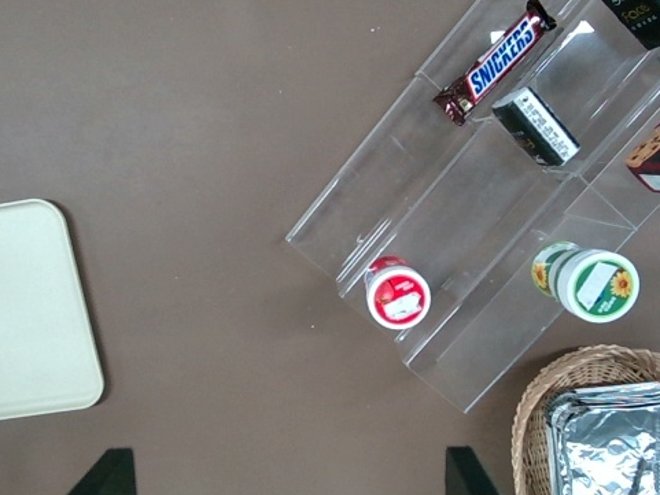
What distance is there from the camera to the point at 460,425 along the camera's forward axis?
0.66 m

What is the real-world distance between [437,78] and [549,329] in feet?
1.03

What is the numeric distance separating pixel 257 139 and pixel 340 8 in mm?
160

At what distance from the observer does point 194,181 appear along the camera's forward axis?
0.61 metres

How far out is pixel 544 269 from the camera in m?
0.44

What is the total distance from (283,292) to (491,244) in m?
0.24

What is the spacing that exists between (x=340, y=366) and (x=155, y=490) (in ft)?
0.92

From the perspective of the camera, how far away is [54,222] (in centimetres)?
61.6

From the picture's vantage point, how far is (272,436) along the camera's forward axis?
0.66 meters

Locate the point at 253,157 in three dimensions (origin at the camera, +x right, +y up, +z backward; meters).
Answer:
(-0.085, 0.100, -0.605)

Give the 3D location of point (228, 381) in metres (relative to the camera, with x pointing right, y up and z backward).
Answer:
(-0.122, -0.162, -0.647)

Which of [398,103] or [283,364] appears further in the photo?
[283,364]

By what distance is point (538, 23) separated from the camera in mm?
469

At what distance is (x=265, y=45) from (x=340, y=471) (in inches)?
19.79

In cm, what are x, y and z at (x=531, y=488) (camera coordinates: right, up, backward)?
(23.5, -28.1, -62.9)

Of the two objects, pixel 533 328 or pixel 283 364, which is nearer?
pixel 533 328

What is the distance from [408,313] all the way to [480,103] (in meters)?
0.24

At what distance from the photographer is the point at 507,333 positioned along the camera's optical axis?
0.60 metres

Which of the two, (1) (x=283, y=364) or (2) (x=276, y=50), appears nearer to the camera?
(2) (x=276, y=50)

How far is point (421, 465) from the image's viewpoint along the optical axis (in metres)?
0.66

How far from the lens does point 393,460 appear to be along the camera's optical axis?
0.66 metres
